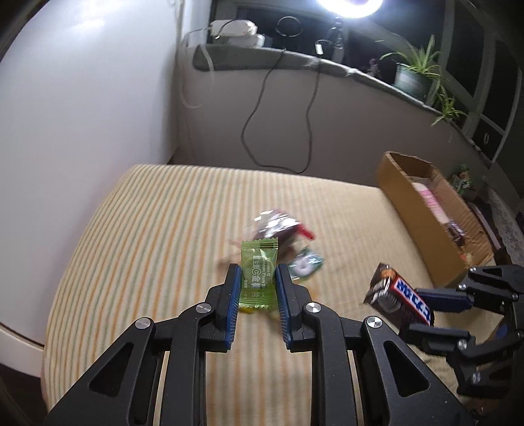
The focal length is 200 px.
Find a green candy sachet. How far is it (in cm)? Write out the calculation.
Pixel: (259, 253)
Edges: (257, 308), (259, 239)
Size in the image = sqrt((259 - 257)^2 + (308 - 239)^2) = 69 px
True size ≈ 4.4 cm
Depth = focal length * true size / size in the image = 200 * 4.4 / 69 = 12.8 cm
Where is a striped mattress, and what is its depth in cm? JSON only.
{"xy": [150, 253], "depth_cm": 18.5}
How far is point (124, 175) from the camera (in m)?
0.26
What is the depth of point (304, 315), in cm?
7.7
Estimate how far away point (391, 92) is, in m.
0.43
